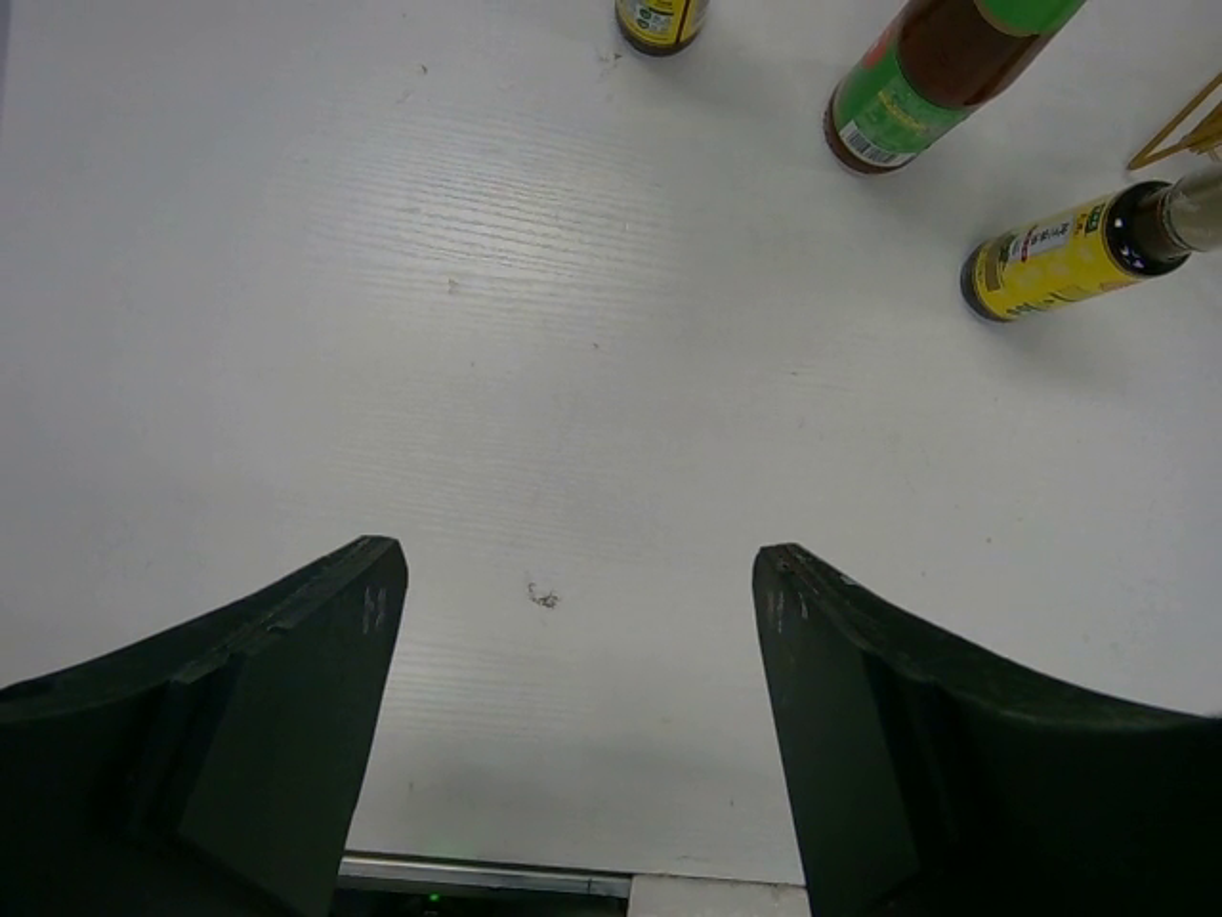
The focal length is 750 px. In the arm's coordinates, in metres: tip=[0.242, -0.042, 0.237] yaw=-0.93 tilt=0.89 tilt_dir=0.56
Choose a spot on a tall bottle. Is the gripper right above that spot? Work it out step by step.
Tall bottle: pixel (948, 56)
Spot straight below the gripper: (549, 504)
Gap right in the picture ≈ 0.144 m
Gap up in the picture ≈ 0.172 m
Picture right, in the arm's axes = (cos(yaw), sin(yaw)) = (cos(-0.93), sin(-0.93)) = (0.598, -0.802)
Picture up, in the arm's axes = (-sin(yaw), cos(yaw)) = (0.802, 0.598)
Move = gap right · picture right + gap up · picture up = 0.144 · (0.598, -0.802) + 0.172 · (0.802, 0.598) = (0.224, -0.013) m
New position = tip + move = (0.242, -0.042) + (0.224, -0.013) = (0.466, -0.055) m
Length of the move = √(0.224² + (-0.013)²) = 0.224 m
Lined up (within 0.02 m)? 0.224 ≥ 0.02, so no
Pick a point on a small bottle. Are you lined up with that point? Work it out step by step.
Small bottle: pixel (1117, 239)
Spot straight below the gripper: (549, 504)
Gap right in the picture ≈ 0.212 m
Gap up in the picture ≈ 0.107 m
Picture right, in the arm's axes = (cos(yaw), sin(yaw)) = (cos(-0.93), sin(-0.93)) = (0.598, -0.802)
Picture up, in the arm's axes = (-sin(yaw), cos(yaw)) = (0.802, 0.598)
Move = gap right · picture right + gap up · picture up = 0.212 · (0.598, -0.802) + 0.107 · (0.802, 0.598) = (0.213, -0.106) m
New position = tip + move = (0.242, -0.042) + (0.213, -0.106) = (0.455, -0.148) m
Length of the move = √(0.213² + (-0.106)²) = 0.238 m
Lined up (within 0.02 m)? 0.238 ≥ 0.02, so no
